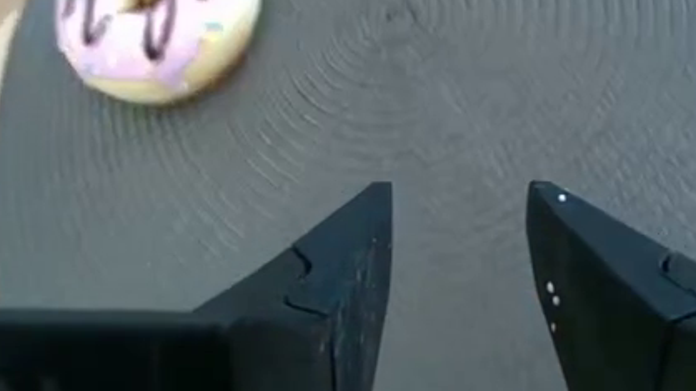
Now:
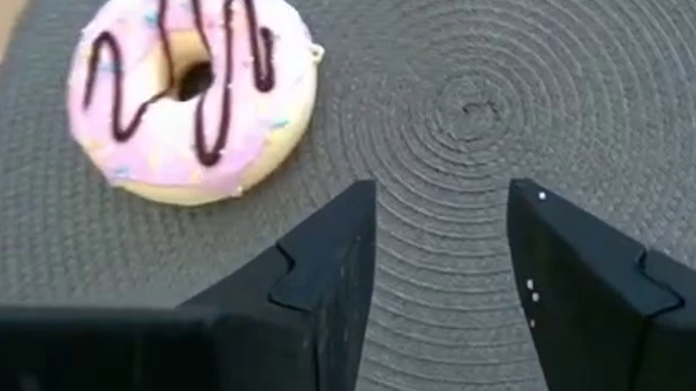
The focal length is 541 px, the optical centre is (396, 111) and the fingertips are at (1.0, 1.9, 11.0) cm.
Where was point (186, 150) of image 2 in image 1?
[137, 49]
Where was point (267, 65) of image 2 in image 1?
out of view
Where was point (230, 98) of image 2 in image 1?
[175, 7]
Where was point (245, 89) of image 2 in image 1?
out of view
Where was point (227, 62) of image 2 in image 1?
out of view
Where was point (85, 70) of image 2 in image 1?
out of view
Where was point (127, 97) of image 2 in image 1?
[96, 11]
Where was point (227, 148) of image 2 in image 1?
[170, 46]
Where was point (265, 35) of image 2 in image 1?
out of view
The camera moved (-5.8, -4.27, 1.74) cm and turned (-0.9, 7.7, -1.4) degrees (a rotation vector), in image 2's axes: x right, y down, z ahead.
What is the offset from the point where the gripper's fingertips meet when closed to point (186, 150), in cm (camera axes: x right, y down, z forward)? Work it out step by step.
Match in image 1: (137, 49)
Lens distortion: small
With the camera's turn undone = (137, 49) rotated by (0.9, -7.7, 1.4) degrees = (42, 27)
Parallax in x = 42 - 186 = -144 px
Pixels from centre = 42 - 396 = -354 px
Depth = (focal length · move right - pixels from centre · move ahead) / parallax = (541 · (-5.8) - (-354) · 1.74) / (-144) = (-3137.8 - (-615.96)) / (-144) = -2521.84 / (-144) = 17.5 cm
Right of the camera = (x - centre x) · depth / focal length = (186 - 396) · 17.5 / 541 = -6.8 cm
Down from the camera = (y - centre y) · depth / focal length = (150 - 111) · 17.5 / 541 = 1.3 cm
Offset = (right, down, depth) - fingertips = (-6.8, 1.3, 17.5) - (1.0, 1.9, 11.0) = (-7.8, -0.6, 6.5) cm
Would closing now pinch that exact spot? no
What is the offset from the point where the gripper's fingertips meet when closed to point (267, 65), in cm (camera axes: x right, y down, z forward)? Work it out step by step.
Match in image 1: out of view, so can't triangulate
Depth by eye ≈ 18.4 cm
Right of the camera = (x - centre x) · depth / focal length = (267 - 396) · 18.4 / 541 = -4.4 cm
Down from the camera = (y - centre y) · depth / focal length = (65 - 111) · 18.4 / 541 = -1.6 cm
Offset = (right, down, depth) - fingertips = (-4.4, -1.6, 18.4) - (1.0, 1.9, 11.0) = (-5.4, -3.5, 7.4) cm
Would closing now pinch that exact spot? no
